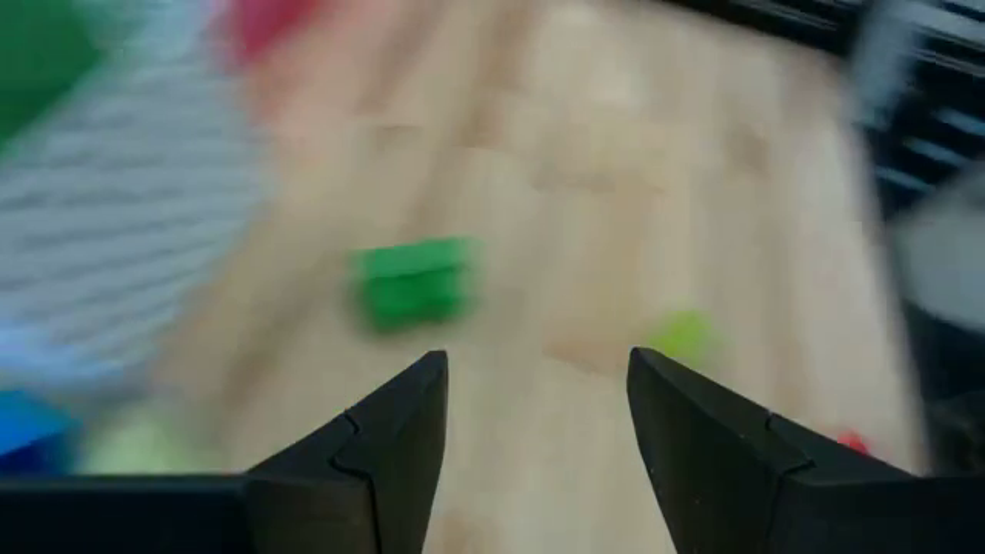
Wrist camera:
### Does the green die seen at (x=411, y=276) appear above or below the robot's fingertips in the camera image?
above

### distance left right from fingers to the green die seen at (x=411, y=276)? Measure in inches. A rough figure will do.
2 in to the left

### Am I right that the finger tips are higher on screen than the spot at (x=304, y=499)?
yes

